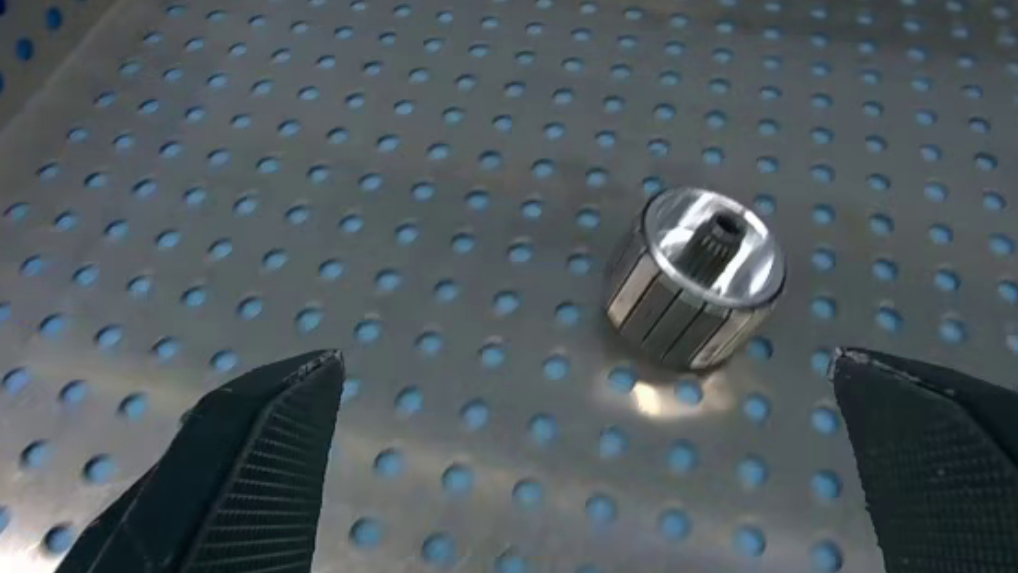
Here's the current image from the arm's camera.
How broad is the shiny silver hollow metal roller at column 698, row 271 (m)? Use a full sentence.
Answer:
Edge to edge, the shiny silver hollow metal roller at column 698, row 271 spans 0.041 metres.
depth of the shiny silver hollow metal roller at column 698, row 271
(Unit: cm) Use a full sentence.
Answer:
The shiny silver hollow metal roller at column 698, row 271 is at a depth of 19.5 centimetres.
